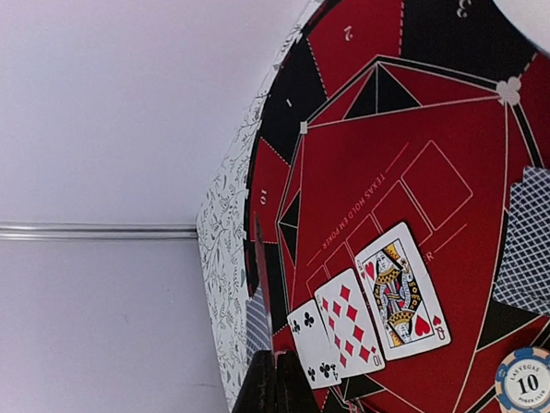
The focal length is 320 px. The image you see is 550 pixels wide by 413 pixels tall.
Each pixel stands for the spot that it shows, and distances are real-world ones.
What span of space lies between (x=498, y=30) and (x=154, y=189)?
1.882 ft

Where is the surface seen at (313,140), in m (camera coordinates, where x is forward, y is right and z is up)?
(0.295, 0.037, 0.062)

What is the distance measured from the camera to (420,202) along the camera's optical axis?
187mm

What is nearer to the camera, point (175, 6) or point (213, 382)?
point (175, 6)

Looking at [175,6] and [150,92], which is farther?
[150,92]

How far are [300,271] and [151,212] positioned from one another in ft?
1.44

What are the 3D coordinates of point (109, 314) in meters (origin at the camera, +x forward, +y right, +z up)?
(0.583, -0.353, -0.232)

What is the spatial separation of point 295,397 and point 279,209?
0.953 ft

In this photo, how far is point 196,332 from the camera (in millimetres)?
646

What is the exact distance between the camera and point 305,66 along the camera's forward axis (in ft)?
1.00

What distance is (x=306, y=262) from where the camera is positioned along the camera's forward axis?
303mm

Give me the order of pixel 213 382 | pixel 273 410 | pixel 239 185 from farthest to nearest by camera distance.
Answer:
pixel 213 382, pixel 239 185, pixel 273 410

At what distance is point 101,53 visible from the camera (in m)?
0.29

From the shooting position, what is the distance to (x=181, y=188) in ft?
1.94

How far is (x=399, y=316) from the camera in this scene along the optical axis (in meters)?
0.19

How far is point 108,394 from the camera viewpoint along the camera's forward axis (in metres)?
0.50

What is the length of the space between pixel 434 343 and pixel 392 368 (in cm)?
4.7

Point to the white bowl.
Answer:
[529, 0]
